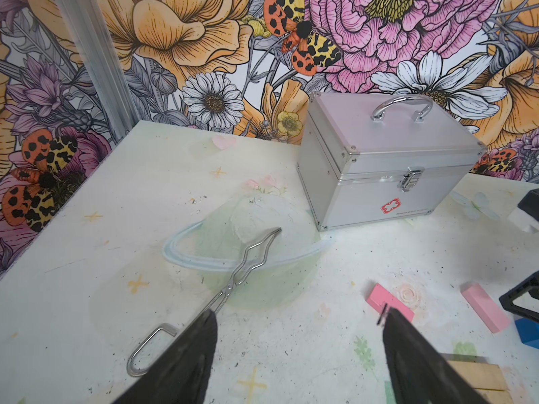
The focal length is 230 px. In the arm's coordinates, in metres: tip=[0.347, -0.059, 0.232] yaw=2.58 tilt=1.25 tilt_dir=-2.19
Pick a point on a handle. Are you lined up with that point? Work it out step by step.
Handle: at (380, 112)
Going straight down, the gripper lands at: (265, 393)
Offset right in the picture ≈ 0.133 m
Offset up in the picture ≈ 0.292 m
Picture right, in the arm's axes = (cos(yaw), sin(yaw)) = (cos(2.58), sin(2.58)) = (-0.846, 0.533)
Picture up, in the arm's axes = (-sin(yaw), cos(yaw)) = (-0.533, -0.846)
Move = offset right × picture right + offset up × picture up = 0.133 × (-0.846, 0.533) + 0.292 × (-0.533, -0.846) = (-0.268, -0.176) m
New position = tip + move = (0.347, -0.059) + (-0.268, -0.176) = (0.079, -0.235) m
Length of the move = √((-0.268)² + (-0.176)²) = 0.321 m
Lined up (within 0.02 m)? 0.321 ≥ 0.02, so no
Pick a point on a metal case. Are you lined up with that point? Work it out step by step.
Metal case: at (384, 157)
Going straight down, the gripper lands at: (265, 393)
Offset right in the picture ≈ 0.127 m
Offset up in the picture ≈ 0.215 m
Picture right, in the arm's axes = (cos(yaw), sin(yaw)) = (cos(2.58), sin(2.58)) = (-0.846, 0.533)
Picture up, in the arm's axes = (-sin(yaw), cos(yaw)) = (-0.533, -0.846)
Move = offset right × picture right + offset up × picture up = 0.127 × (-0.846, 0.533) + 0.215 × (-0.533, -0.846) = (-0.222, -0.114) m
New position = tip + move = (0.347, -0.059) + (-0.222, -0.114) = (0.125, -0.173) m
Length of the move = √((-0.222)² + (-0.114)²) = 0.250 m
Lined up (within 0.02 m)? 0.250 ≥ 0.02, so no
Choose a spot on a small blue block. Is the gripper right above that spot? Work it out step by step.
Small blue block: at (537, 337)
Going straight down, the gripper lands at: (265, 393)
Offset right in the picture ≈ 0.369 m
Offset up in the picture ≈ 0.055 m
Picture right, in the arm's axes = (cos(yaw), sin(yaw)) = (cos(2.58), sin(2.58)) = (-0.846, 0.533)
Picture up, in the arm's axes = (-sin(yaw), cos(yaw)) = (-0.533, -0.846)
Move = offset right × picture right + offset up × picture up = 0.369 × (-0.846, 0.533) + 0.055 × (-0.533, -0.846) = (-0.341, 0.150) m
New position = tip + move = (0.347, -0.059) + (-0.341, 0.150) = (0.006, 0.091) m
Length of the move = √((-0.341)² + 0.150²) = 0.373 m
Lined up (within 0.02 m)? 0.373 ≥ 0.02, so no
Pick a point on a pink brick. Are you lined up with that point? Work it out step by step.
Pink brick: at (490, 313)
Going straight down, the gripper lands at: (265, 393)
Offset right in the picture ≈ 0.329 m
Offset up in the picture ≈ 0.088 m
Picture right, in the arm's axes = (cos(yaw), sin(yaw)) = (cos(2.58), sin(2.58)) = (-0.846, 0.533)
Picture up, in the arm's axes = (-sin(yaw), cos(yaw)) = (-0.533, -0.846)
Move = offset right × picture right + offset up × picture up = 0.329 × (-0.846, 0.533) + 0.088 × (-0.533, -0.846) = (-0.325, 0.101) m
New position = tip + move = (0.347, -0.059) + (-0.325, 0.101) = (0.022, 0.042) m
Length of the move = √((-0.325)² + 0.101²) = 0.340 m
Lined up (within 0.02 m)? 0.340 ≥ 0.02, so no
